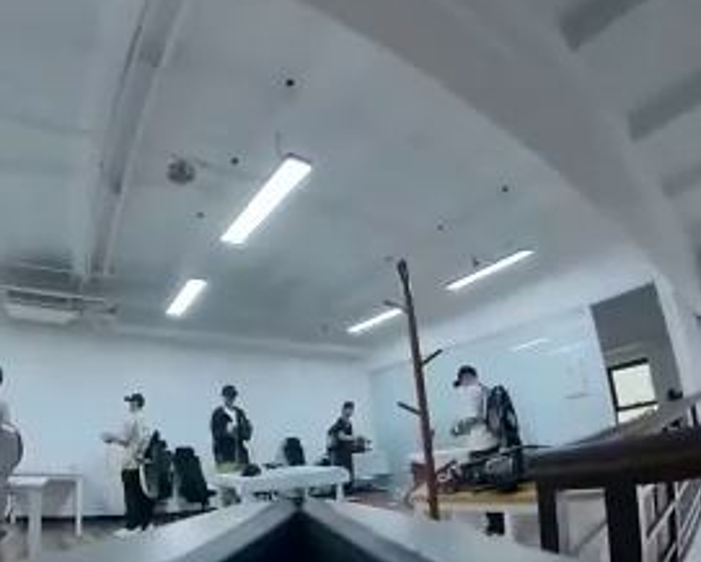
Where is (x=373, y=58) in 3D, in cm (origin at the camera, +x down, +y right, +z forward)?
(-171.7, 20.9, 286.7)

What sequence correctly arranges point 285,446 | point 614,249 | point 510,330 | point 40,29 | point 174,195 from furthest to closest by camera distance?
point 285,446, point 510,330, point 614,249, point 174,195, point 40,29

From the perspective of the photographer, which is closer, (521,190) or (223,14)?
(223,14)

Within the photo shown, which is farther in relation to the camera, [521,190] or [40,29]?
[521,190]

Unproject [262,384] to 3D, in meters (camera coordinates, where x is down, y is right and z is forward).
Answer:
(1.823, -1.530, 6.621)

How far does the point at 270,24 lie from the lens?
2452mm

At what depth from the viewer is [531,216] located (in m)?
5.377

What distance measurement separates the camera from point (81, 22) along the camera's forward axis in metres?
1.901

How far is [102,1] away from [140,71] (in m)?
0.584

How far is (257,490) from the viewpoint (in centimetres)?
345.3

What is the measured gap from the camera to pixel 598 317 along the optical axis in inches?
191.80

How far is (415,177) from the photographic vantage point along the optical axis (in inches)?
170.37

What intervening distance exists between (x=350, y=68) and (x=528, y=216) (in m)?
3.550

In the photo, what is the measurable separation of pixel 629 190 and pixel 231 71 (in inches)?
116.00

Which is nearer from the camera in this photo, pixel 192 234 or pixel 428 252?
pixel 192 234

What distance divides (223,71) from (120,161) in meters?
1.268

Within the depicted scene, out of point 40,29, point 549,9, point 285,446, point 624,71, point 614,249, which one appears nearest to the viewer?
point 40,29

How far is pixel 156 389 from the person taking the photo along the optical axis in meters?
5.413

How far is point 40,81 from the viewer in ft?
7.093

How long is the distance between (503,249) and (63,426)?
6.933m

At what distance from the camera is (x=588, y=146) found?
70.17 inches

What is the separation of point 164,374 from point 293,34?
5.091 meters

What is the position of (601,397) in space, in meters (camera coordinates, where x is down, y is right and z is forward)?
(1.408, 3.213, 4.514)
